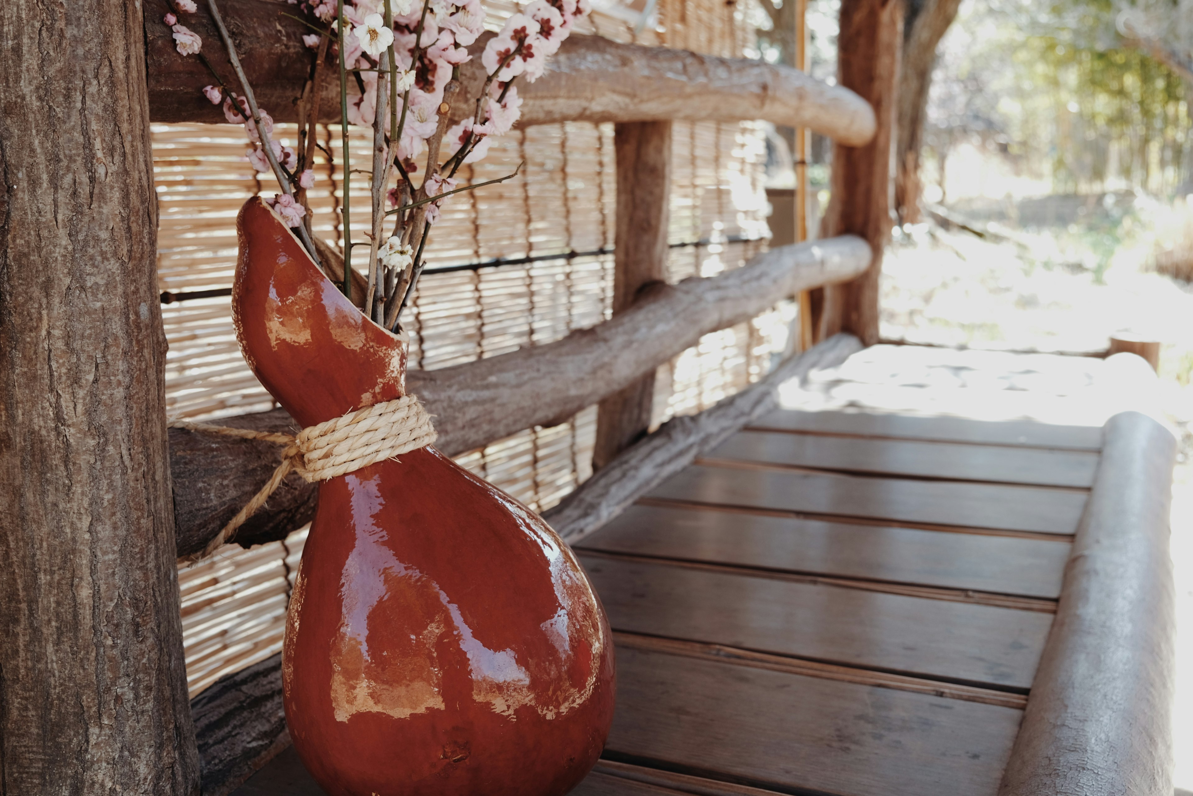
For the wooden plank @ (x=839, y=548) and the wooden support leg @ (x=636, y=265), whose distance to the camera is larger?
the wooden support leg
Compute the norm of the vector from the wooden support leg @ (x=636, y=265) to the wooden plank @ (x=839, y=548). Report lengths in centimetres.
42.2 centimetres
